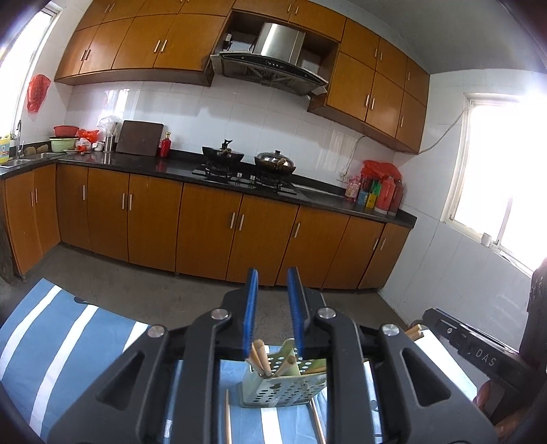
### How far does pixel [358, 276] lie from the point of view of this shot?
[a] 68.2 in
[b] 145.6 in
a

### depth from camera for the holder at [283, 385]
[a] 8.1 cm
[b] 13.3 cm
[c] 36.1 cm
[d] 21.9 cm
d

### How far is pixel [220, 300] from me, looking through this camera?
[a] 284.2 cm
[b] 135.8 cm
b

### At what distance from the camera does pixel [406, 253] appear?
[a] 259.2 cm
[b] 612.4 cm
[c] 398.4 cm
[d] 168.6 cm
d

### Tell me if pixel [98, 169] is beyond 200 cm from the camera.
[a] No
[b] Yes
a

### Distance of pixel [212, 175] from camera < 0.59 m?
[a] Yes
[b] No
b

